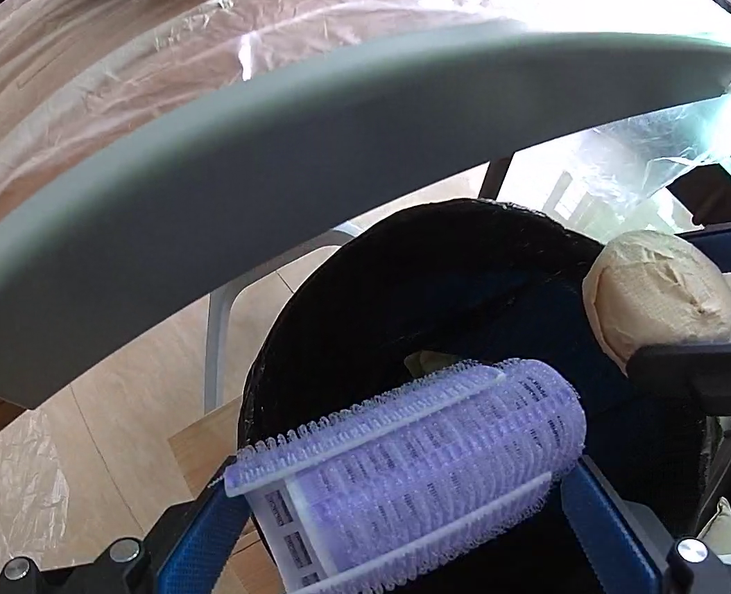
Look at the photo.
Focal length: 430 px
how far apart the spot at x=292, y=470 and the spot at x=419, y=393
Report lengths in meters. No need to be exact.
I get 0.04 metres.
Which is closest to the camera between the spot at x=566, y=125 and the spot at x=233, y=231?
The spot at x=233, y=231, it seems.
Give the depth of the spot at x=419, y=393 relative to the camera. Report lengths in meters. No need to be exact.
0.10 metres from the camera.
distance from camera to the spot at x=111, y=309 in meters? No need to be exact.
That's 0.06 metres.
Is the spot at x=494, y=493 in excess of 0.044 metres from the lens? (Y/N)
Y
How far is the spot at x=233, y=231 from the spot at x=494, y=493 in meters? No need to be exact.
Around 0.08 metres.
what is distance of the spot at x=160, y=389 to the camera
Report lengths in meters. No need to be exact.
Close to 0.84 metres.
